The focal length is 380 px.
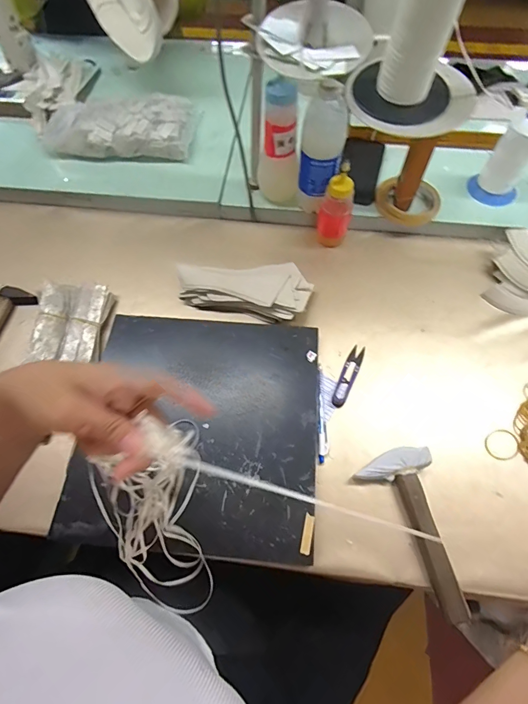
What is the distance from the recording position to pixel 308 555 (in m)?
0.425

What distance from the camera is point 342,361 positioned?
0.552 metres

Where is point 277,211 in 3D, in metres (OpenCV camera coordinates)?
(0.023, -0.244, 0.662)

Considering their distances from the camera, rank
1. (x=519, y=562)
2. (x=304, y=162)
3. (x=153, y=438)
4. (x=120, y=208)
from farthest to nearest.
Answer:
(x=120, y=208)
(x=304, y=162)
(x=519, y=562)
(x=153, y=438)

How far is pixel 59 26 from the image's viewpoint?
92.1 cm

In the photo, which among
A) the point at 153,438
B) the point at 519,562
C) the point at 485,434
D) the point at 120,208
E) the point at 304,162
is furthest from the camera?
the point at 120,208

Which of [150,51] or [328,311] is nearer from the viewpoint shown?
[328,311]

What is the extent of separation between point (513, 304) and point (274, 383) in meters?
0.391

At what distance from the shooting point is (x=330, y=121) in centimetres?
51.7

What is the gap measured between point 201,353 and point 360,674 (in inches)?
19.94

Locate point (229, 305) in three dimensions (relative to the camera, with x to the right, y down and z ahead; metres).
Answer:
(-0.052, -0.070, 0.579)

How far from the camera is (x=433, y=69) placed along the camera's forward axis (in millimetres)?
362

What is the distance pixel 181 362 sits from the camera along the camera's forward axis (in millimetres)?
530

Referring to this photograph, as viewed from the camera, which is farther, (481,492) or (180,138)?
(180,138)

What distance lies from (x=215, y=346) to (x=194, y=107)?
0.508 m

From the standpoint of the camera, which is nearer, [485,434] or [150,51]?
[485,434]

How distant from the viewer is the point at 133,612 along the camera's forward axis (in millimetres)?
289

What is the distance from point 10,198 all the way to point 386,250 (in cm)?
68.0

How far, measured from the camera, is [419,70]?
35.7cm

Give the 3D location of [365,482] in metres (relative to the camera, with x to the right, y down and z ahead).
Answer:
(0.129, 0.165, 0.480)

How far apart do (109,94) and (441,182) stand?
2.326 ft

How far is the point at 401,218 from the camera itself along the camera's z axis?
644 mm

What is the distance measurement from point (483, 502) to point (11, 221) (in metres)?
0.897
